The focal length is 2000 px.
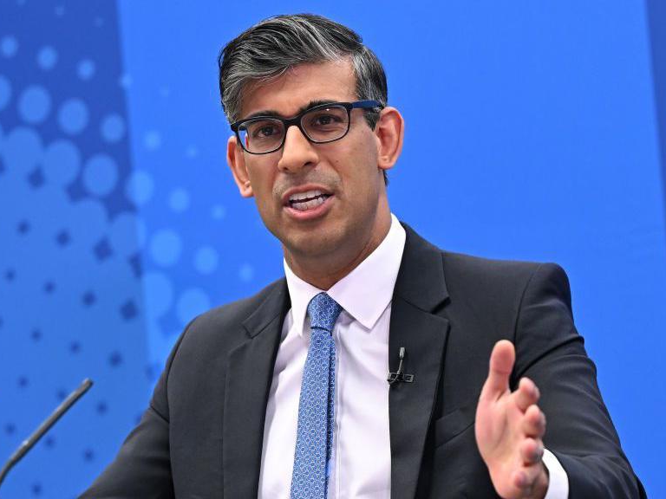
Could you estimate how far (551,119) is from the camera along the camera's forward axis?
5.28 meters

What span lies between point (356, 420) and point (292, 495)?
20 cm

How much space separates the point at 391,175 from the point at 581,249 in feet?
2.06

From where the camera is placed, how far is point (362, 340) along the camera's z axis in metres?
3.86

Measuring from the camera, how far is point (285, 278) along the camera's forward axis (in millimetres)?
4182

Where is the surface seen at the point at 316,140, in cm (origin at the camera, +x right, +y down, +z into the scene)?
(-3, -21, 384)

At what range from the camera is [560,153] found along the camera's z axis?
5.26 m

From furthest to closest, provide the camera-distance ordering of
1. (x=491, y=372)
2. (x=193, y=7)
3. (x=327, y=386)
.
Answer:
(x=193, y=7) → (x=327, y=386) → (x=491, y=372)

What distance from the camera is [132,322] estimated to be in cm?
619

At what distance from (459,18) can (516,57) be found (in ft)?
0.74

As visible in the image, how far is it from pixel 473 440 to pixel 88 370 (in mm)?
2966

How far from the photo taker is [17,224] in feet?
21.0

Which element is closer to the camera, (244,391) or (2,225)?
(244,391)

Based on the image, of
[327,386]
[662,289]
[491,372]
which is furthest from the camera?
[662,289]

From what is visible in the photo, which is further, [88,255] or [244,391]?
[88,255]

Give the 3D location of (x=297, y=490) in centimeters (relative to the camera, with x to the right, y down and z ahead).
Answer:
(-6, 43, 360)

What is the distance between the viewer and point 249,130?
395 cm

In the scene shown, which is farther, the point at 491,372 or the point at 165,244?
the point at 165,244

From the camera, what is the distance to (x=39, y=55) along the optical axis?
640 centimetres

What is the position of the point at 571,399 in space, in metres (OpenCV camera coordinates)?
(0.40, 0.25, 3.37)

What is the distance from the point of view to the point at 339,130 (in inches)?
153

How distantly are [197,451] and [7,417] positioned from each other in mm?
2575

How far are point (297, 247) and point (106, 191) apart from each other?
8.17 ft
